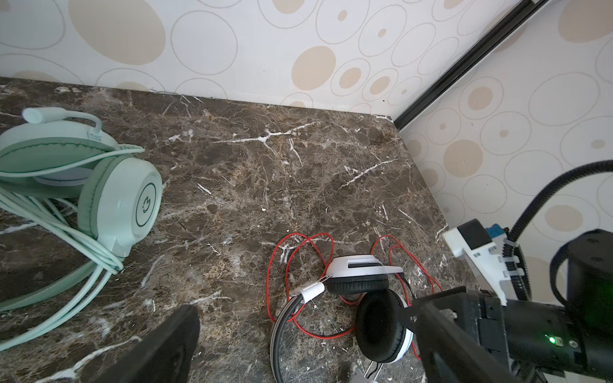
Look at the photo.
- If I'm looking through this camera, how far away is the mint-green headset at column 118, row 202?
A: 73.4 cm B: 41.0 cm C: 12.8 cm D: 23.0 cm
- D
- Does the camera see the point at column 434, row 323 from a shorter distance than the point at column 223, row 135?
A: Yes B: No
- A
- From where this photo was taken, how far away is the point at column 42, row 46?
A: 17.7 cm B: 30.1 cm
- B
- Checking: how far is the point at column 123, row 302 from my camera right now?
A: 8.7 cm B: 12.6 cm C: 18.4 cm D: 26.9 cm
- D
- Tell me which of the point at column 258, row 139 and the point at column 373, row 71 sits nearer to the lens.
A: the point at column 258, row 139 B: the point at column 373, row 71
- A
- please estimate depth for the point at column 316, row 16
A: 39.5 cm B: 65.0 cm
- A
